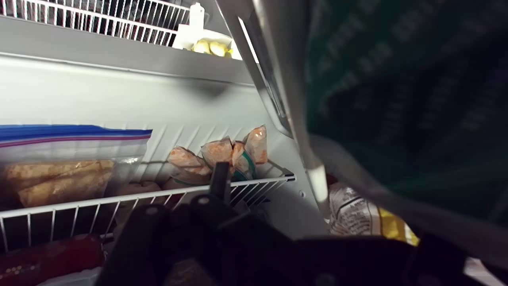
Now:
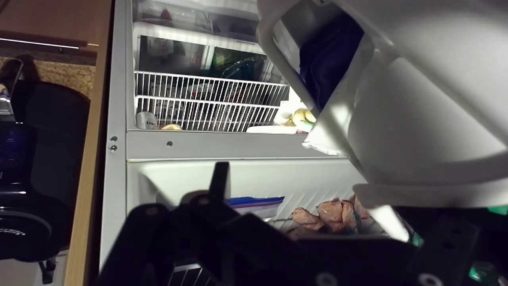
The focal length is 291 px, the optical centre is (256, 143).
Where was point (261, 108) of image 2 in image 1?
[154, 30]
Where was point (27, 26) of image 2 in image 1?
out of view
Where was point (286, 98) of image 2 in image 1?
[188, 23]
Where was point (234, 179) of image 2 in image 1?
[58, 94]
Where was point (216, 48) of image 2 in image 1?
out of view
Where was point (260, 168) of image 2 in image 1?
[99, 80]
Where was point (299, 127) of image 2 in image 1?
hidden
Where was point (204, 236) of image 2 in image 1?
on the gripper
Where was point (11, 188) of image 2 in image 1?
out of view
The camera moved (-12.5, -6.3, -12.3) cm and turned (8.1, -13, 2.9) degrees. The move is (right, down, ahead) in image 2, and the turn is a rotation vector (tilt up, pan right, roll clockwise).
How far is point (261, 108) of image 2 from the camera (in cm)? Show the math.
Match in image 1: (154, 30)
Lens distortion: small
Corrected for the turn = (154, 30) rotated by (-8.1, 13, -2.9) degrees = (222, 83)
Disparity in x = 222 - 261 = -39 px
Pixels from centre = 222 - 256 = -34 px
Depth = (focal length × move right - pixels from centre × move ahead) / disparity = (291 × (-12.5) - (-34) × (-12.3)) / (-39) = (-3637.5 - 418.2) / (-39) = -4055.7 / (-39) = 104.0 cm
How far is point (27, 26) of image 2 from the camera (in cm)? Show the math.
Match in image 1: out of view, so can't triangulate
Depth by eye ≈ 77.2 cm
